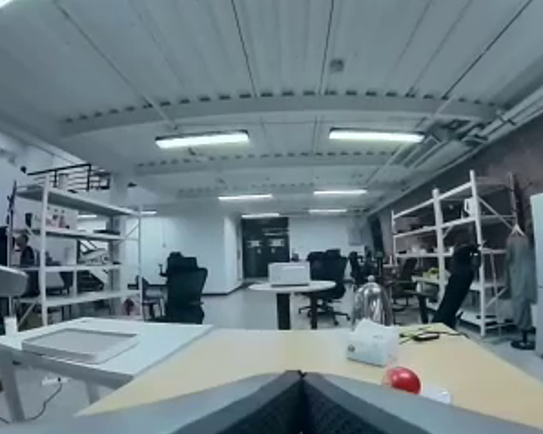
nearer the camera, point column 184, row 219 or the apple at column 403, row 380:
The apple at column 403, row 380.
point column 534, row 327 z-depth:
1.82 meters.
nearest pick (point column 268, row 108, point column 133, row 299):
Point column 268, row 108.
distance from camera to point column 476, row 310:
2.95 meters.
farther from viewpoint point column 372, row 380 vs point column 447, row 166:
Point column 447, row 166.
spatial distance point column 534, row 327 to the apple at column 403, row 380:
2.79 meters.
